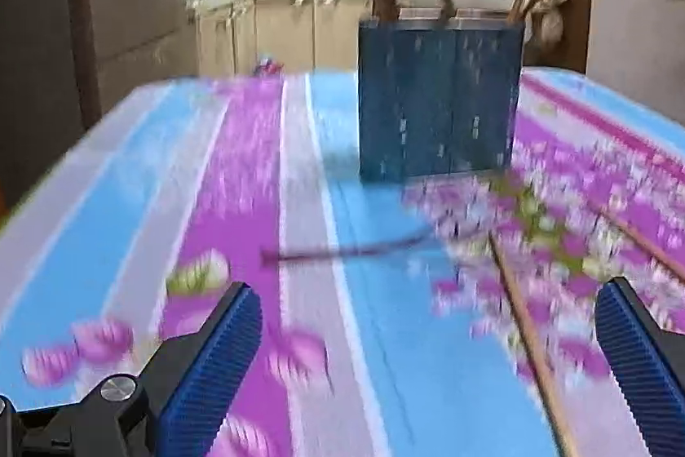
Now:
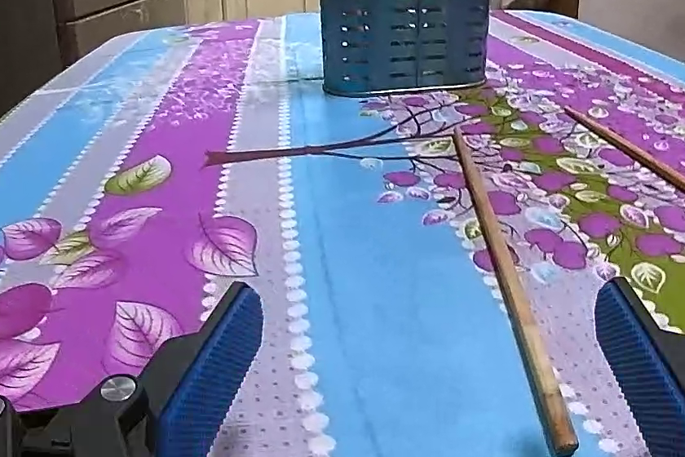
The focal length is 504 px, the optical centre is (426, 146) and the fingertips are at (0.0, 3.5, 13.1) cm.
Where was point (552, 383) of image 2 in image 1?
out of view
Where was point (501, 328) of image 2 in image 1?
[544, 437]
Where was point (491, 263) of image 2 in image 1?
[532, 374]
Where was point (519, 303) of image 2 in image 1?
[557, 412]
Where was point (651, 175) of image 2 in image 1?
[666, 275]
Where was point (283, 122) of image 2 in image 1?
[327, 215]
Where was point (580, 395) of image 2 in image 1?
out of view
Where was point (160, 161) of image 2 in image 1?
[216, 258]
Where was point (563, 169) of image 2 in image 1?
[589, 273]
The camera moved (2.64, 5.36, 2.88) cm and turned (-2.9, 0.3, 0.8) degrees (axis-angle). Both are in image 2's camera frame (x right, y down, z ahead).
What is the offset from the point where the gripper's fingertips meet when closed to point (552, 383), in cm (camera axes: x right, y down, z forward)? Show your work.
In image 1: out of view, so can't triangulate
Estimated depth ~ 14.5 cm
Right of the camera ~ 4.1 cm
Down from the camera ~ 7.6 cm
From the fingertips = (right, down, depth) - fingertips = (4.1, 7.6, 14.5) - (0.0, 3.5, 13.1) = (4.1, 4.1, 1.4) cm
Would closing now pinch that exact spot? no
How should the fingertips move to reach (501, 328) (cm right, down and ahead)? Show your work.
In image 1: (544, 437)
Lens distortion: too large to triangulate
Estimated depth ~ 17.5 cm
Right of the camera ~ 2.8 cm
Down from the camera ~ 6.7 cm
From the fingertips = (right, down, depth) - fingertips = (2.8, 6.7, 17.5) - (0.0, 3.5, 13.1) = (2.8, 3.2, 4.4) cm
Would closing now pinch that exact spot? no
